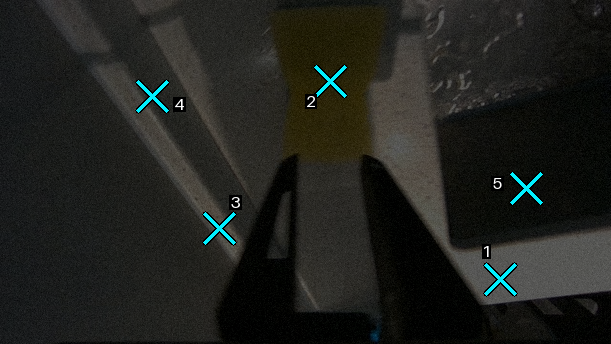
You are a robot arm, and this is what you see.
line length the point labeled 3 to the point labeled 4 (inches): 4.0
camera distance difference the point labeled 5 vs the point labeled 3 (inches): 3.9
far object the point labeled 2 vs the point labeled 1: point labeled 1
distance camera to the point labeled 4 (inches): 6.9
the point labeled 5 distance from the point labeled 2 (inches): 10.5
